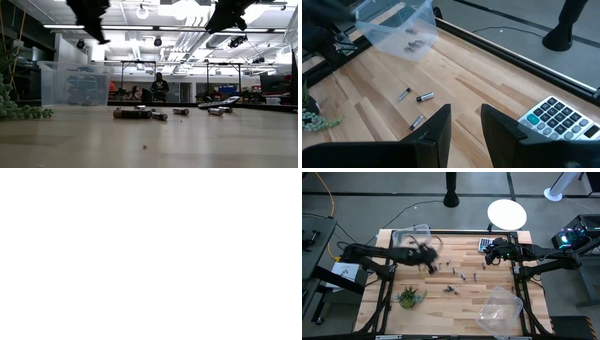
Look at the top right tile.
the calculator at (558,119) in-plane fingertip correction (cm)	20.6 to the right / 12.2 down
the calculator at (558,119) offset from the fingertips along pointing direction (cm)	17.1
